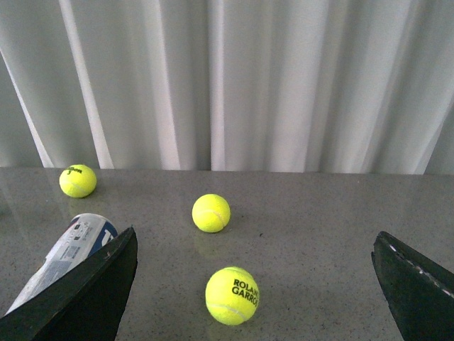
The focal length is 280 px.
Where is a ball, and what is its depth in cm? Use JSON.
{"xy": [232, 295], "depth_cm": 33.3}
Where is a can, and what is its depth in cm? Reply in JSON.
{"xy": [90, 231], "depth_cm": 40.8}
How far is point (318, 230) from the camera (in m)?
0.520
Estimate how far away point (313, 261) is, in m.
0.454
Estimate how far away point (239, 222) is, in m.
0.536
